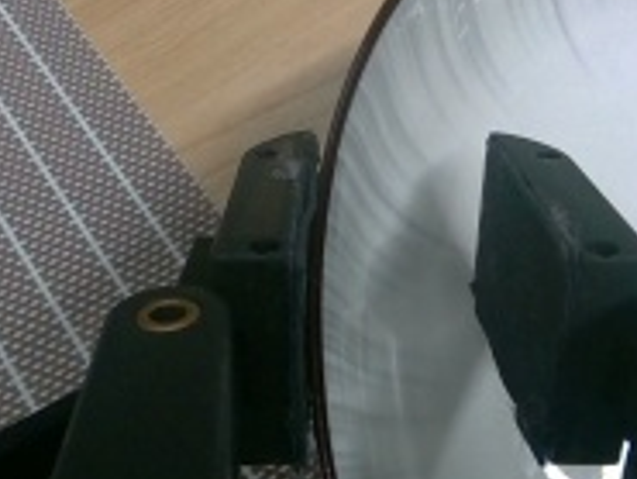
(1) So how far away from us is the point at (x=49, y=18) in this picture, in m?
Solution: I'd say 0.180 m.
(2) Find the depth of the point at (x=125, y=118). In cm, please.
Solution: It's roughly 17.0 cm from the lens.
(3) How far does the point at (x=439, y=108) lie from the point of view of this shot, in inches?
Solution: That's 4.6 in.
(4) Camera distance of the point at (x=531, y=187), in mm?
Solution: Approximately 84 mm.
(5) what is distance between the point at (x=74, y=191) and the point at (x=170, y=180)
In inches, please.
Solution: Best guess: 0.8 in.
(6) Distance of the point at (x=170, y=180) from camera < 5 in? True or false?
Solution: False
